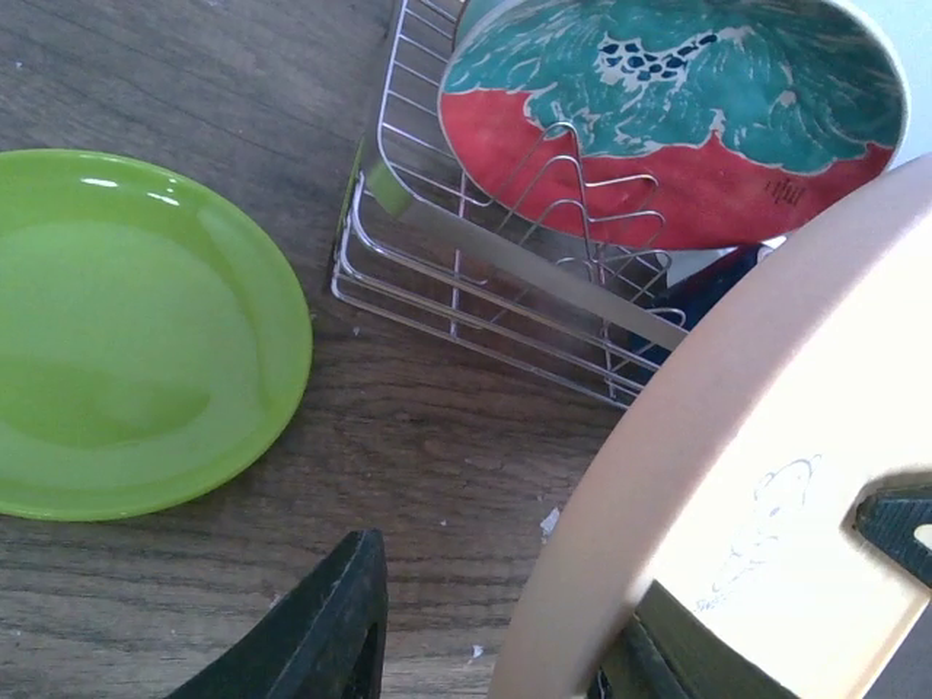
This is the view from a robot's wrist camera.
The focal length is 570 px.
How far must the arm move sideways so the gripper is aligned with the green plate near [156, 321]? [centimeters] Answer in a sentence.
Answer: Lining my fingers up with the green plate near [156, 321] takes a sideways move of 13.2 cm left.
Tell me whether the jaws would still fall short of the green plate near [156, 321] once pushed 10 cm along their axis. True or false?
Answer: True
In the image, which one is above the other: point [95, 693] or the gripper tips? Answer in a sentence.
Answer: In the image, the gripper tips are above point [95, 693].
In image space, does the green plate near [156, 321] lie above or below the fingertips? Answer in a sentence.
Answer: The green plate near [156, 321] appears above the fingertips in the image.
